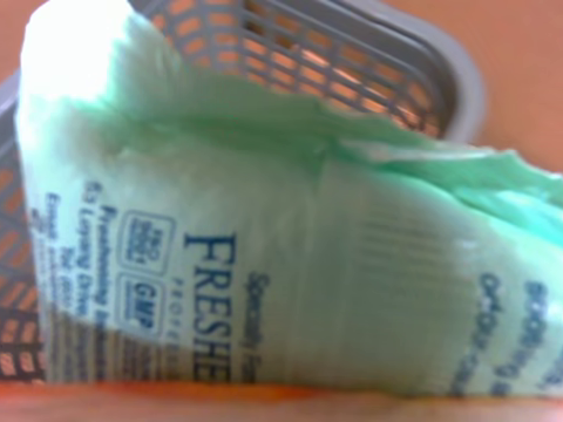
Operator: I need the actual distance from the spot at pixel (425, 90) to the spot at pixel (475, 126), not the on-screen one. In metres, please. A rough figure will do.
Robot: Looks like 0.06 metres.
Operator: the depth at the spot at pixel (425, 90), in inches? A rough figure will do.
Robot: Roughly 12 inches.
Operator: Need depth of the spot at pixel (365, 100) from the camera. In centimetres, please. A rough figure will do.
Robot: I'd estimate 37 centimetres.
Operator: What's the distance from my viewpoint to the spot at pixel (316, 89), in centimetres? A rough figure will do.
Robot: Around 41 centimetres.
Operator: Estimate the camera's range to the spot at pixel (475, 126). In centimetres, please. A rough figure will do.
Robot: Estimated at 27 centimetres.
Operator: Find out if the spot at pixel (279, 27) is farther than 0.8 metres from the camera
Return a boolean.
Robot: false
